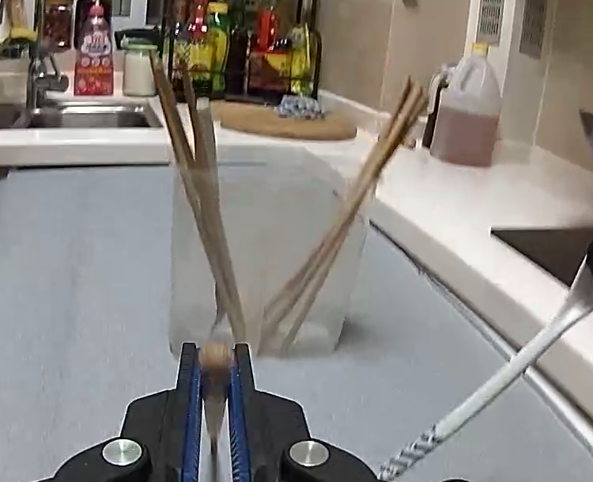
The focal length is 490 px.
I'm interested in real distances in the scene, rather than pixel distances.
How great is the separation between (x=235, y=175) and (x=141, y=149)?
1.671 feet

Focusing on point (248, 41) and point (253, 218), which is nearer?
point (253, 218)

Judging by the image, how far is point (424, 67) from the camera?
3.343ft

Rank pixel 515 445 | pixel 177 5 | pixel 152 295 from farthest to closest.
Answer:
pixel 177 5
pixel 152 295
pixel 515 445

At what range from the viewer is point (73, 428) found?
0.276 m

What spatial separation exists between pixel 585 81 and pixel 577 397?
818 millimetres

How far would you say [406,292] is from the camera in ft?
1.697

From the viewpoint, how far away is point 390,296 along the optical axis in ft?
1.657

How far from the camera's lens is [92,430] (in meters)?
0.279

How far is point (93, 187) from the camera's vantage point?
66.7 cm

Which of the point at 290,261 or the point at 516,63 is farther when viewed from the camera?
the point at 516,63

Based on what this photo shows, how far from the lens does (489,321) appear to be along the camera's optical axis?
0.460 metres

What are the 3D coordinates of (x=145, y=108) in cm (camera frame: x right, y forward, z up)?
(-36.9, 113.2, 33.2)

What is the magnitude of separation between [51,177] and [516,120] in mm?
960

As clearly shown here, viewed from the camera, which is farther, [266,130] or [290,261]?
[266,130]

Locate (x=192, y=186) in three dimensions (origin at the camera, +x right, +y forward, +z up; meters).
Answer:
(-0.068, 0.312, 0.036)

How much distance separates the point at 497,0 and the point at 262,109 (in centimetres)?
60.8

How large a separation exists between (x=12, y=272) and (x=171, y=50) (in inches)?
34.32

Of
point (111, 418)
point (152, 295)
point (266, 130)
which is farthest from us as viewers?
point (266, 130)

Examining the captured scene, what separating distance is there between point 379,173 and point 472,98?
25.82 inches

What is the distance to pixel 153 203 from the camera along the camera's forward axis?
0.641 meters

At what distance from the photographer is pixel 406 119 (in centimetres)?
33.4

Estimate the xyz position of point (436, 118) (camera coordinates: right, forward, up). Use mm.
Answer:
(306, 995, 259)
